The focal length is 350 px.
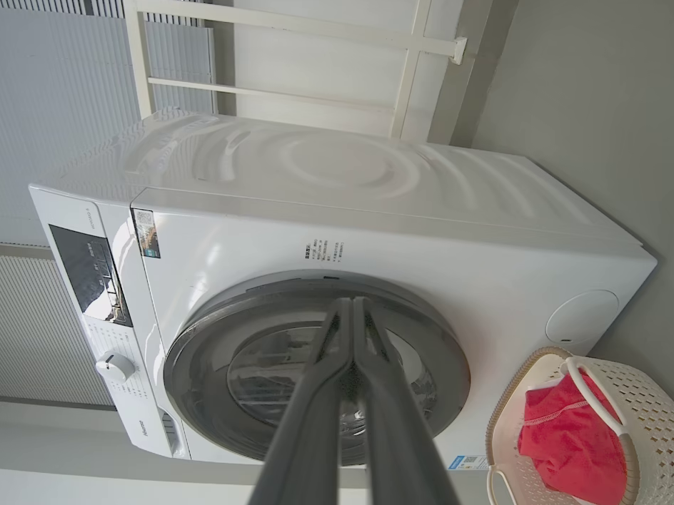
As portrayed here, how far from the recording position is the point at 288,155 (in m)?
0.561

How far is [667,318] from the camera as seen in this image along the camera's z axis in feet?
1.437

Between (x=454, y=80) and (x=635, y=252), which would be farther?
(x=454, y=80)

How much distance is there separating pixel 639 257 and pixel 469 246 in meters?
0.232

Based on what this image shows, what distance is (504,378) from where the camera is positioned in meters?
0.561

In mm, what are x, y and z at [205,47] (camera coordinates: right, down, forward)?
(-383, -592, 991)

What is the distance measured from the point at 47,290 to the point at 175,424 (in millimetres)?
1194

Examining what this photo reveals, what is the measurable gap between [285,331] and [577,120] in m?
0.636

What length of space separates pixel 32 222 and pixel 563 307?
165.1cm

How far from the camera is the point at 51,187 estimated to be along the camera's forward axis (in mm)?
400

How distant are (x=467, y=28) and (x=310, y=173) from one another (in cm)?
76.7

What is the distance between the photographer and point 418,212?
17.66 inches

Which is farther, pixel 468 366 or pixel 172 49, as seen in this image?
pixel 172 49

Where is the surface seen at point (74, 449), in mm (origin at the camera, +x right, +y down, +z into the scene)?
(-1272, 955, 1636)

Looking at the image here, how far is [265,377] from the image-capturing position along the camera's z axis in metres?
0.563

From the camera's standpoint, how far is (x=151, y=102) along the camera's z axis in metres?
1.004

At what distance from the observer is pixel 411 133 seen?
1.142 metres

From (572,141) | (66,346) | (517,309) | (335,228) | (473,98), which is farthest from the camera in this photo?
(66,346)

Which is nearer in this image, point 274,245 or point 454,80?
point 274,245

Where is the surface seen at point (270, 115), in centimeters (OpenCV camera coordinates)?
(-21.7, -43.3, 110.2)

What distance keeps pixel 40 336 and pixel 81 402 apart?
479mm

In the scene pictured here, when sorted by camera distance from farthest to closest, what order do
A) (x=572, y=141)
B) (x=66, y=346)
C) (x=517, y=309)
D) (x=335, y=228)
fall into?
1. (x=66, y=346)
2. (x=572, y=141)
3. (x=517, y=309)
4. (x=335, y=228)

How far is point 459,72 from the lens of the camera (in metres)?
0.963
